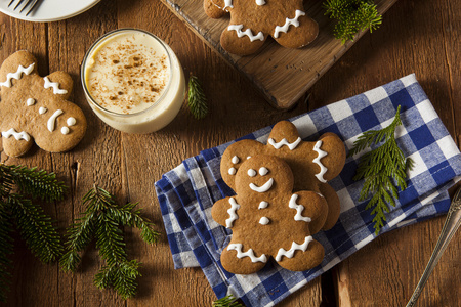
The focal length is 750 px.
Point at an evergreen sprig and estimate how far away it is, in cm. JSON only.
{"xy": [381, 170], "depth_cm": 58.0}
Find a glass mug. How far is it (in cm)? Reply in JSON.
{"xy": [133, 81], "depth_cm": 56.5}
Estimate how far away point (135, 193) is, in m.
0.61
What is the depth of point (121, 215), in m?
0.59
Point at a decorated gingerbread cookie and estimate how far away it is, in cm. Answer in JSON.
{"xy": [298, 159], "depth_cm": 56.5}
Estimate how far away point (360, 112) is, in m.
0.59
